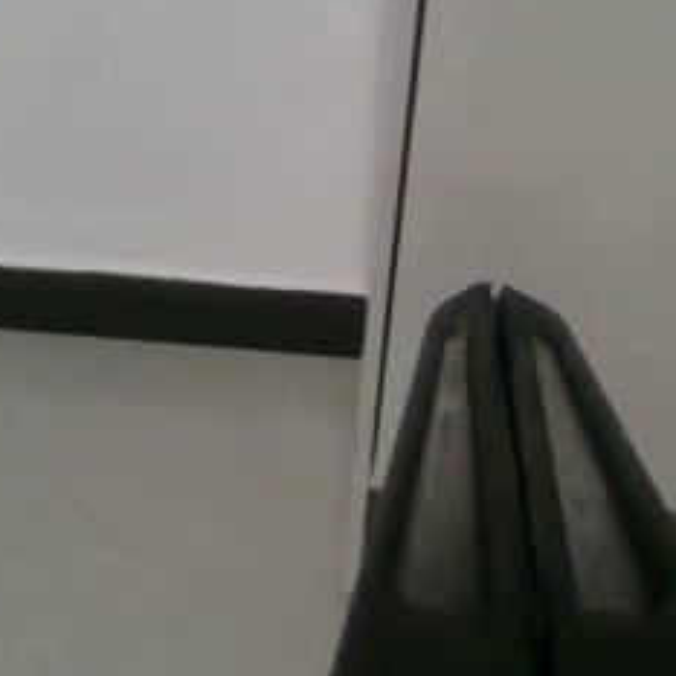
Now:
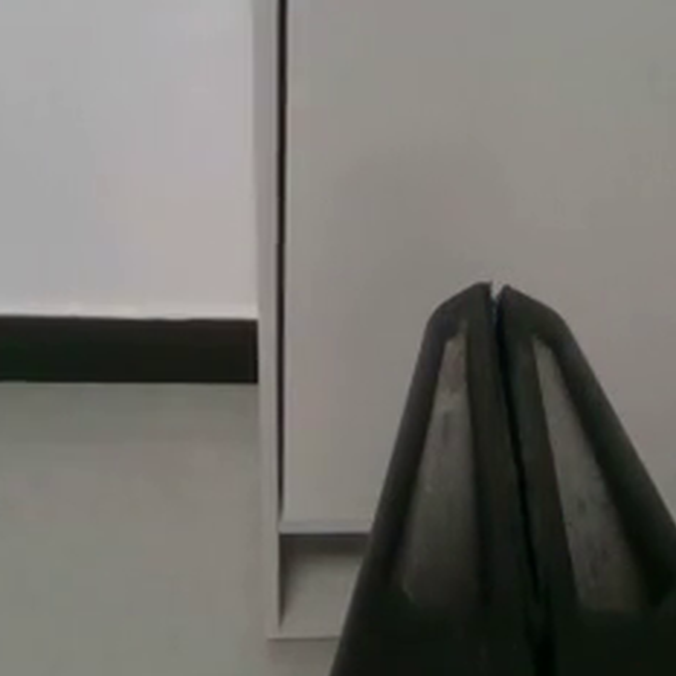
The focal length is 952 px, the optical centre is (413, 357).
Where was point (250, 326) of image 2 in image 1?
[360, 302]
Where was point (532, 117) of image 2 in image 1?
[645, 101]
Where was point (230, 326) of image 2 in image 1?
[339, 300]
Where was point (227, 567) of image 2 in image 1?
[313, 524]
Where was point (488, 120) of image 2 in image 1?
[604, 102]
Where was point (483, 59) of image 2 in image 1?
[604, 44]
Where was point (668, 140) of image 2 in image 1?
out of view
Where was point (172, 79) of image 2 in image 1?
[295, 60]
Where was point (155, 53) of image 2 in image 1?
[281, 35]
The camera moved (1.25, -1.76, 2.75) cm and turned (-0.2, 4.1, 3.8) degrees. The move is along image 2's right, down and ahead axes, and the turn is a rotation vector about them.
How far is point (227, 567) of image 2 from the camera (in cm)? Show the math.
In image 1: (313, 524)
Lens distortion: small
Without the rotation = (313, 524) rotated by (0.2, -4.1, -3.8) degrees = (255, 531)
Parallax in y = 531 - 567 = -36 px
Pixels from centre = 531 - 357 = 174 px
Depth = (focal length * move down - pixels from centre * move ahead) / parallax = (952 * (-1.76) - 174 * 2.75) / (-36) = (-1675.52 - 478.5) / (-36) = -2154.02 / (-36) = 59.8 cm
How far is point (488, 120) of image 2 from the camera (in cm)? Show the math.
In image 1: (604, 102)
Lens distortion: small
Without the rotation = (604, 102) rotated by (0.2, -4.1, -3.8) degrees = (517, 92)
Parallax in x = 517 - 488 = 29 px
Pixels from centre = 517 - 413 = 104 px
Depth = (focal length * move right - pixels from centre * move ahead) / parallax = (952 * 1.25 - 104 * 2.75) / 29 = (1190 - 286) / 29 = 904 / 29 = 31.2 cm
